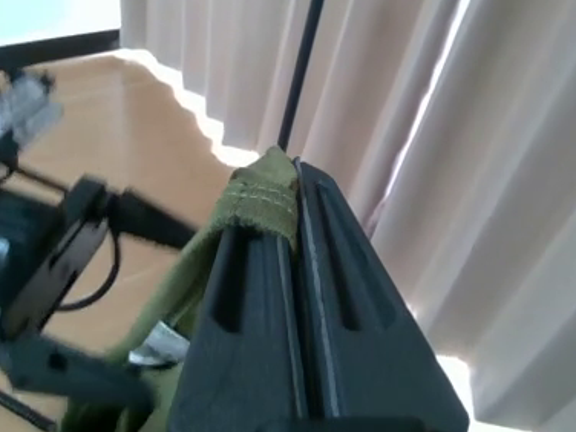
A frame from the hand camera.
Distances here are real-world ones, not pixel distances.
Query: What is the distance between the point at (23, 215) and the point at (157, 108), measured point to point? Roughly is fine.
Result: Approximately 1.43 metres.
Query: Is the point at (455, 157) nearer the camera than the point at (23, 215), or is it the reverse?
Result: The point at (23, 215).
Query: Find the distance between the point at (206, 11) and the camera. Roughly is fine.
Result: Approximately 1.25 metres.
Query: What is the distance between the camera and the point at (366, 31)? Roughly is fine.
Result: Approximately 0.89 metres.
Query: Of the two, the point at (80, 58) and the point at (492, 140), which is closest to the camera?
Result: The point at (492, 140).
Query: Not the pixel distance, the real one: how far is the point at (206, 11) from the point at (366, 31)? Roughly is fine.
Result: Approximately 0.54 metres.
